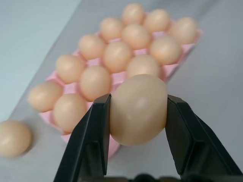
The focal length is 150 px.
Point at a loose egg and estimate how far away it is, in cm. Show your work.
Pixel: (14, 138)
Opposite edges: (16, 120), (16, 156)
Size in the image = 156 - 120 = 36 px
Actual size ≈ 4.2 cm
Depth = focal length × actual size / size in the image = 150 × 4.2 / 36 = 17.5 cm
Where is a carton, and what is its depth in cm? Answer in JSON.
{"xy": [114, 77], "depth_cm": 17.7}
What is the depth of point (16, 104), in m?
0.23
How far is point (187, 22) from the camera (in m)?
0.20
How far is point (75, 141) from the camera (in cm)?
6.4
